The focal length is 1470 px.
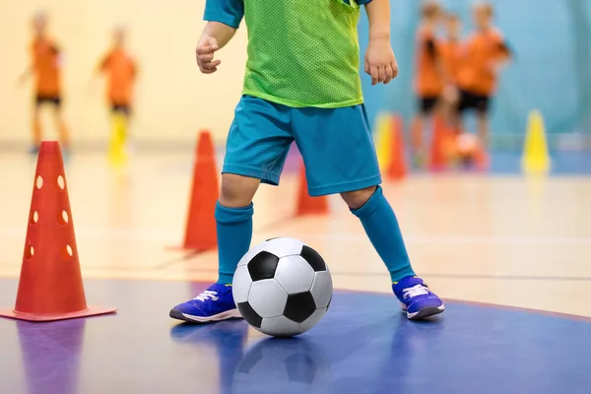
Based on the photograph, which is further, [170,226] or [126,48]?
[126,48]

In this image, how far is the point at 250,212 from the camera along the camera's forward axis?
494 cm

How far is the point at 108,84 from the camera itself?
22701 mm

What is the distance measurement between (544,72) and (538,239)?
17490 millimetres

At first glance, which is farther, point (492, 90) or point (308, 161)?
point (492, 90)

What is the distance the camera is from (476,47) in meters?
18.4

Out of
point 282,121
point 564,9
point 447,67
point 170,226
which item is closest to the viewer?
point 282,121

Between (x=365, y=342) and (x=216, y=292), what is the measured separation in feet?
2.52

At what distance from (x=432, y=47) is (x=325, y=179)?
45.0 ft

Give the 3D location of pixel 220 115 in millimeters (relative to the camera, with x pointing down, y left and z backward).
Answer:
(-1454, 1348, -26232)

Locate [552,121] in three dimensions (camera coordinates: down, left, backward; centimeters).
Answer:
(-130, -444, -2538)

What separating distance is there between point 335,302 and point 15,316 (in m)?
1.15

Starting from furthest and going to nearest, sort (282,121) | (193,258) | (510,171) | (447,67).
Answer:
(447,67) → (510,171) → (193,258) → (282,121)

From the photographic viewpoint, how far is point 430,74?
61.4 feet

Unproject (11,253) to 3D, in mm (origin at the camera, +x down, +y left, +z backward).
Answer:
(285, 1430, -7376)

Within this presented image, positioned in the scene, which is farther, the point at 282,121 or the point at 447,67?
the point at 447,67

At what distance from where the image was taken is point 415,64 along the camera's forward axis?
981 inches

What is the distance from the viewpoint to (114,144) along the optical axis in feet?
65.7

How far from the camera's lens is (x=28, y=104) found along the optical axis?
26.2 meters

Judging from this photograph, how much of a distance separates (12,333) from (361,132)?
1334 mm

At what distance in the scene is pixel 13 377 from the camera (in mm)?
3747

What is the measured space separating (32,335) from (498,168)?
12.7 m

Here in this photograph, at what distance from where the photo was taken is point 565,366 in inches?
152
